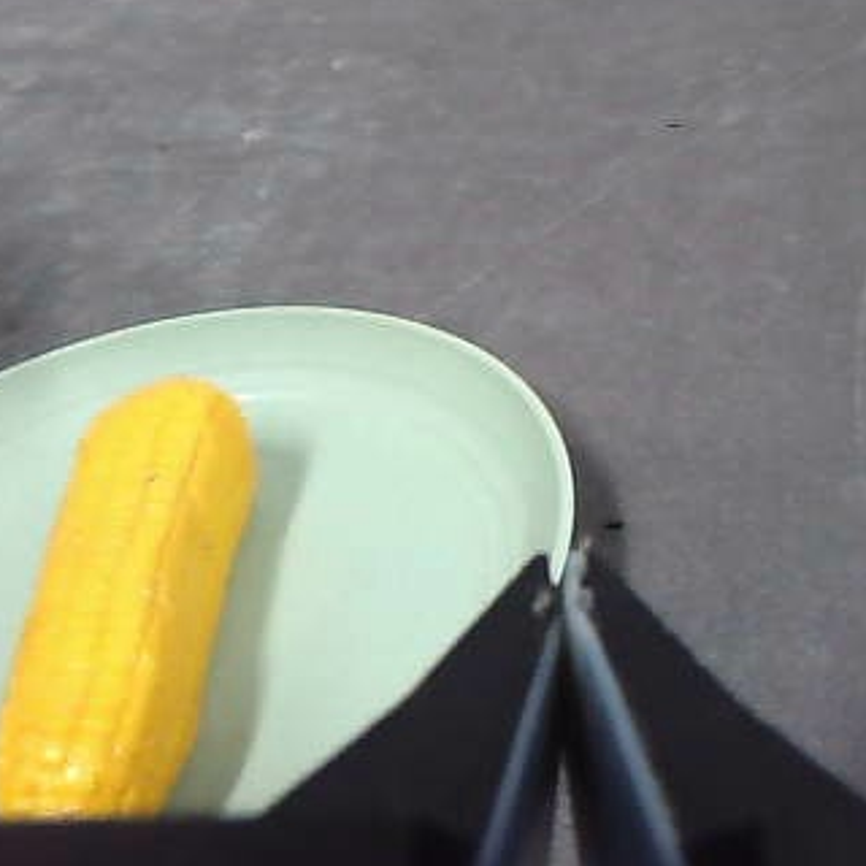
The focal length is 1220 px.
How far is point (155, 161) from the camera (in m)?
0.54
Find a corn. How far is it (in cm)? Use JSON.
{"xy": [101, 710], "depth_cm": 23.1}
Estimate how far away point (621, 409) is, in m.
0.35
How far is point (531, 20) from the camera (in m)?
0.64
